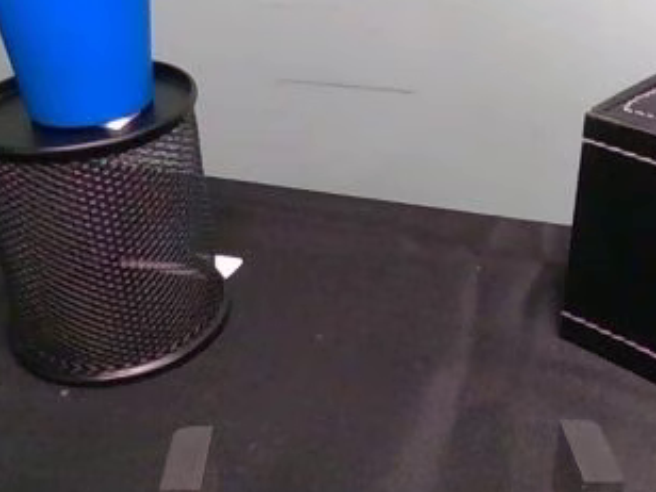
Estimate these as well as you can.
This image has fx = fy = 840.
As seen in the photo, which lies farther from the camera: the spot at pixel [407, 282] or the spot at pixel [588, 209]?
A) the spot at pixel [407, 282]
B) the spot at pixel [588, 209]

A

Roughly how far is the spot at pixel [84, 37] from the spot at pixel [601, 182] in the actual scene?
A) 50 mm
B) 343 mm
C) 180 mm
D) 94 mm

C

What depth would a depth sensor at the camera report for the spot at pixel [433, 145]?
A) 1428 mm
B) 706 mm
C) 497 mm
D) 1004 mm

B

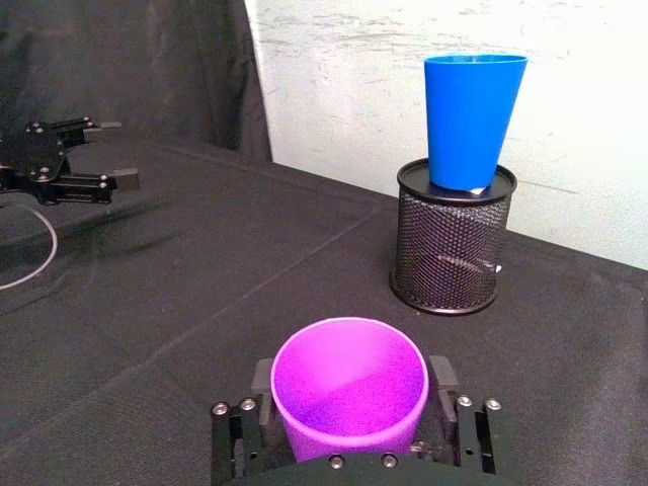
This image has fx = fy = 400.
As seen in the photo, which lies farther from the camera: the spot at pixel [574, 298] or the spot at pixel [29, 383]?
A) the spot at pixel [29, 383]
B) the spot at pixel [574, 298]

B

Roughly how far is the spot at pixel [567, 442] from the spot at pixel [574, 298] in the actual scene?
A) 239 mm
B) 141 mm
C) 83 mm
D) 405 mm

B

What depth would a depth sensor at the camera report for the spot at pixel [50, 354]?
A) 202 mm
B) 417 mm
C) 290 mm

C

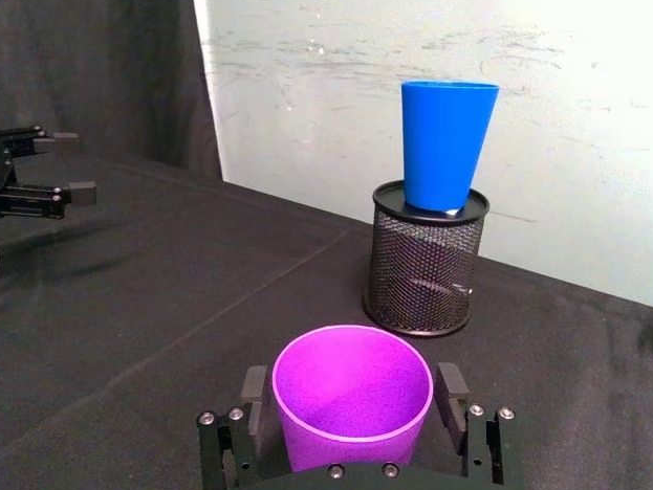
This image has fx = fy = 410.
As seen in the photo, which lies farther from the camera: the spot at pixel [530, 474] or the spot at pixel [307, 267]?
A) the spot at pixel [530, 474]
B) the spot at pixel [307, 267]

B

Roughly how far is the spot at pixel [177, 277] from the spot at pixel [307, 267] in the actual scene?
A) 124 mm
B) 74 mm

A

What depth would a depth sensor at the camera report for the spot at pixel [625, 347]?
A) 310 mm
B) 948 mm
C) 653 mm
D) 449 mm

A

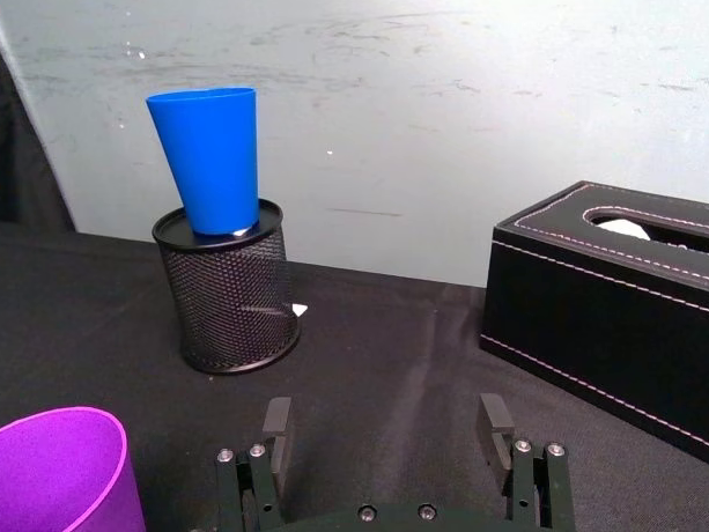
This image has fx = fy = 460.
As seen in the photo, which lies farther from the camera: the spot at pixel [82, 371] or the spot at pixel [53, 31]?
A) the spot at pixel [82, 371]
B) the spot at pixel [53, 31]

B

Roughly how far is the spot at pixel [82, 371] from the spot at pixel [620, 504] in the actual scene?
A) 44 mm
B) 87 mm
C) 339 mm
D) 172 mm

C

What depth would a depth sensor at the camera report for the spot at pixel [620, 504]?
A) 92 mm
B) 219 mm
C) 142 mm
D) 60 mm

B

